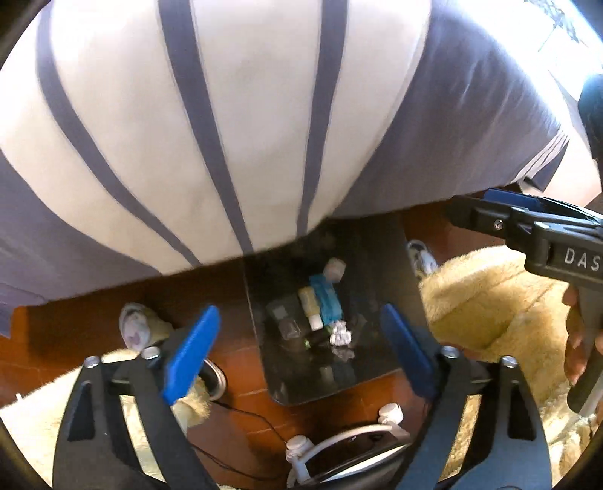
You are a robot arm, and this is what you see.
The distance between the camera and the bin seen at column 400, row 264 comes out to 26.6 cm.
The distance of the bin seen at column 400, row 264 from point column 424, row 72 is about 22.0 cm.
The range from the camera to point column 347, row 436 is 31.1 cm.
Point column 138, row 186 lies at roughly 10.0 cm from the camera.
Between point column 188, row 356 and point column 159, row 304, the one lying at greater depth is point column 159, row 304.
